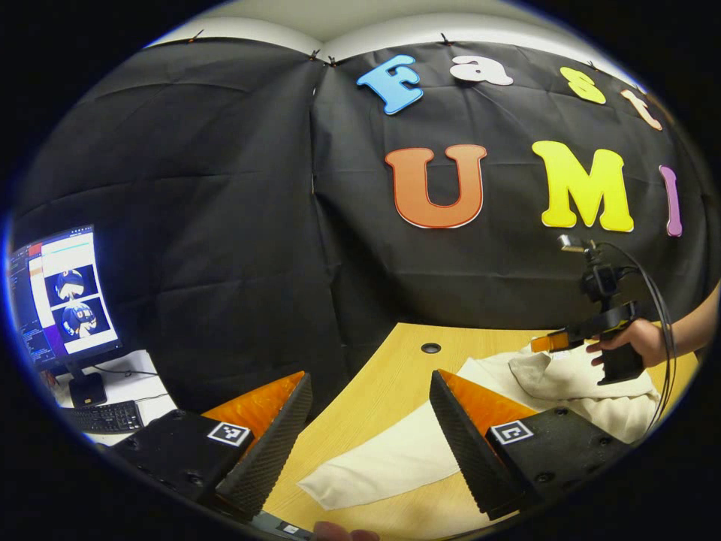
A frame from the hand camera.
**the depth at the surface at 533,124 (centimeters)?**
45.3 centimeters, roughly.

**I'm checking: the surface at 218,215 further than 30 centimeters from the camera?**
yep

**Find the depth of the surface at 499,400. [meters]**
About 0.089 meters from the camera.

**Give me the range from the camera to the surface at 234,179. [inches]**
Maybe 23.6 inches.

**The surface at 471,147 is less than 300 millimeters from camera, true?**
nope

